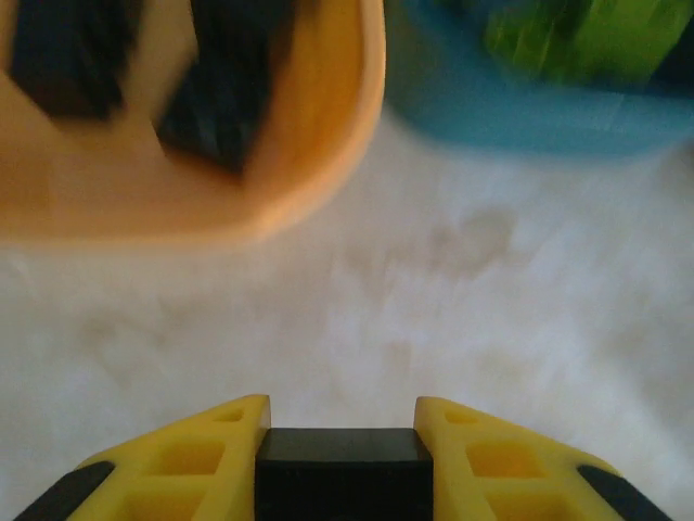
### Who is nearer to the camera, point (283, 30) or the black brick seen at (343, 472)?
the black brick seen at (343, 472)

### Out of point (15, 245) and point (273, 441), which is closer in?
point (273, 441)

### Checking: how far is point (677, 340) from my camera right now, in inches?
around 7.4 inches

